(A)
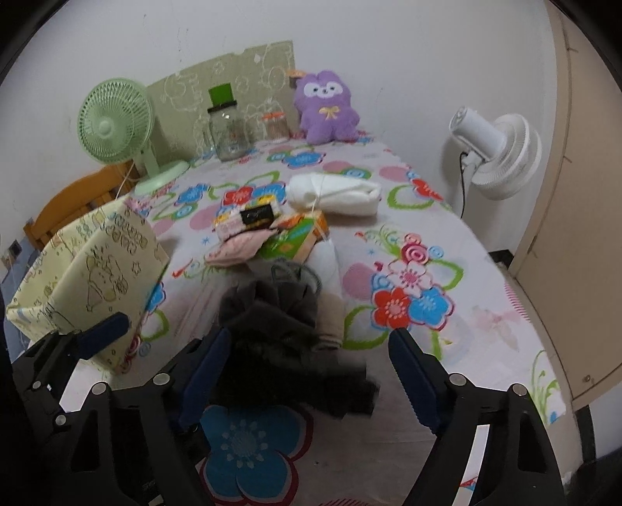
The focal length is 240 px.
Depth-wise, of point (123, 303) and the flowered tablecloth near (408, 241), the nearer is point (123, 303).
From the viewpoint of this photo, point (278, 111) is 55 centimetres away.
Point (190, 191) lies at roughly 41 centimetres from the camera.
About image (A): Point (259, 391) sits 12 centimetres from the camera.
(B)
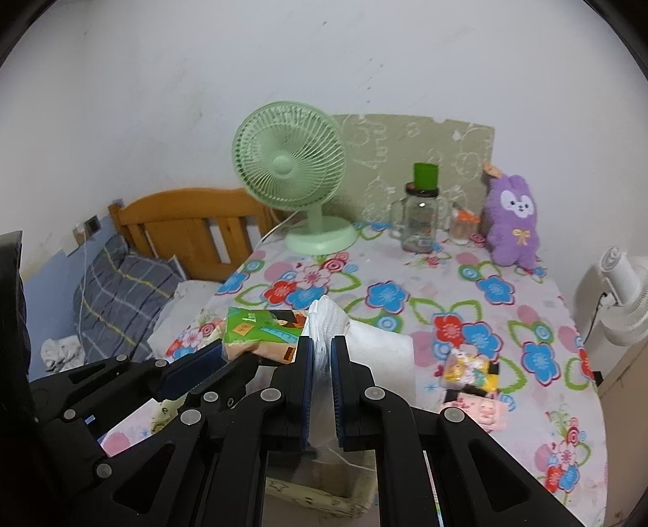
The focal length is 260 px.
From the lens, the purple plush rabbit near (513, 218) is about 43 centimetres away.
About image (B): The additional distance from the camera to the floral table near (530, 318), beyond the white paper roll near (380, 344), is 18 centimetres.
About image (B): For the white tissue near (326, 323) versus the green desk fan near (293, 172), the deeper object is the green desk fan.
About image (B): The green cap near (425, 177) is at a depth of 44 centimetres.
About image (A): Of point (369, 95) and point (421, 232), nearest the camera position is point (421, 232).
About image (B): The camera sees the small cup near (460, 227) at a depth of 52 centimetres.
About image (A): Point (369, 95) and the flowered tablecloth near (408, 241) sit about 54 centimetres from each other.
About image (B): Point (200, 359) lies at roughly 12 centimetres from the camera.
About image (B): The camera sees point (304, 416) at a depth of 7 centimetres.
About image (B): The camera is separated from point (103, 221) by 92 centimetres.
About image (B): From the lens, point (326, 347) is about 12 centimetres away.
